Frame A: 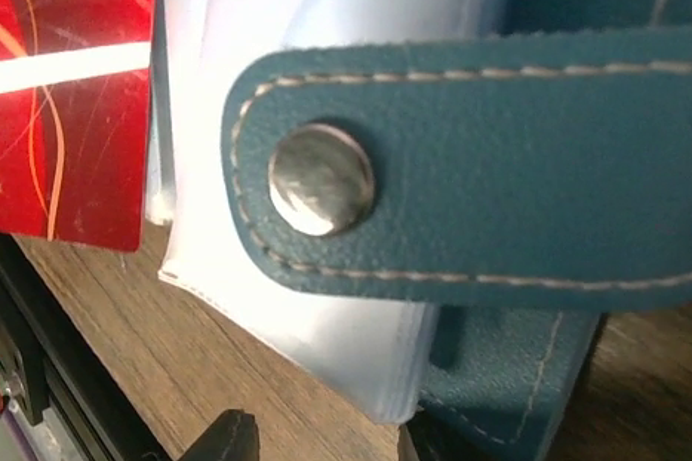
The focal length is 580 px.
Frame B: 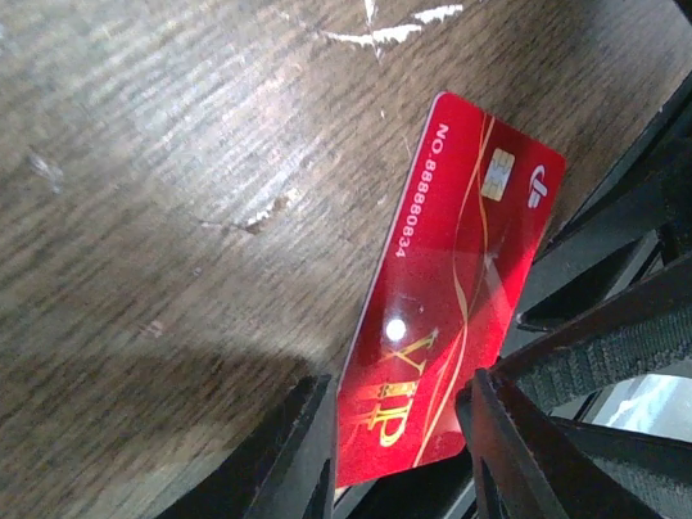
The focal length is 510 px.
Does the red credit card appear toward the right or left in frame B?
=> right
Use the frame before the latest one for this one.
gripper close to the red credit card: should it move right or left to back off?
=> right
